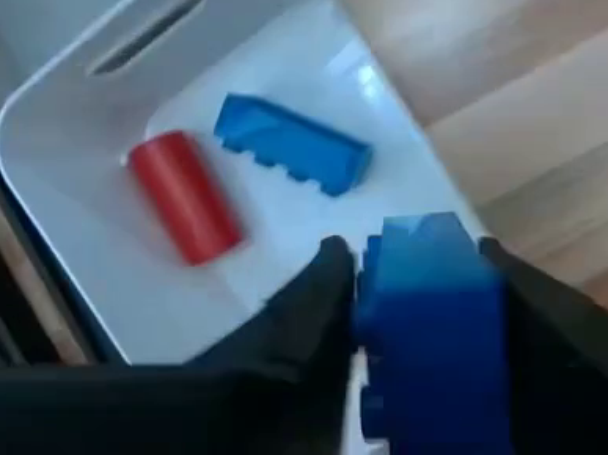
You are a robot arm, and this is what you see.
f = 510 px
Question: Which way, left or right in the camera's view, would the blue block @ [289, 141] move if kicked on the side turned toward the red half-round block @ [172, 171]?
Answer: right

Question: If columns are counted from the image's left edge, is the blue block @ [289, 141]'s column number minus the red half-round block @ [172, 171]'s positive or negative?
Answer: positive

